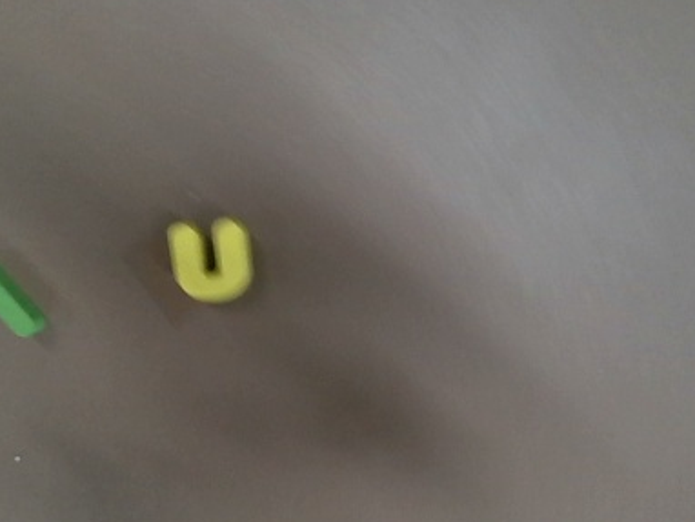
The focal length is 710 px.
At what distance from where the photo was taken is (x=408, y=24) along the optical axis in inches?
8.62

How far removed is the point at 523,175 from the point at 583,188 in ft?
0.062

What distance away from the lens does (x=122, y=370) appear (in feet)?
0.774

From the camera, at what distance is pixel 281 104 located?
0.731 feet

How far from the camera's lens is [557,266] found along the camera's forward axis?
8.97 inches

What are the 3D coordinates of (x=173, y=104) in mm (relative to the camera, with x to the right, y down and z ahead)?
(-55, -49, 223)

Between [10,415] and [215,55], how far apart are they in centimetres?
14.3

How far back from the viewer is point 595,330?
0.230 metres

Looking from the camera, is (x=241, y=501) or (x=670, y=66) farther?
(x=241, y=501)

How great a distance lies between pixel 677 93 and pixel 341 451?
15.5cm

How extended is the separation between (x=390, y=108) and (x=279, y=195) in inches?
1.72

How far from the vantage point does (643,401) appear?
0.233m

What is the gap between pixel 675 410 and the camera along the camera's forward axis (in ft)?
0.767

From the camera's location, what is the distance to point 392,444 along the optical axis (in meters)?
0.238

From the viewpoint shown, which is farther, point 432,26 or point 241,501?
point 241,501

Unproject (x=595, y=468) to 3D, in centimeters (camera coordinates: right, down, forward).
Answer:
(8.4, 7.0, 23.7)

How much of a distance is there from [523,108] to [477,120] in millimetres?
14

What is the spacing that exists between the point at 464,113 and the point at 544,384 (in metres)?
0.091

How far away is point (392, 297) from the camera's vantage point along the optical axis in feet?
0.756

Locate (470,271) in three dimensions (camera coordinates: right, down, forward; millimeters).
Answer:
(39, 4, 229)

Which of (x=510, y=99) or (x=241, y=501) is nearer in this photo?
(x=510, y=99)
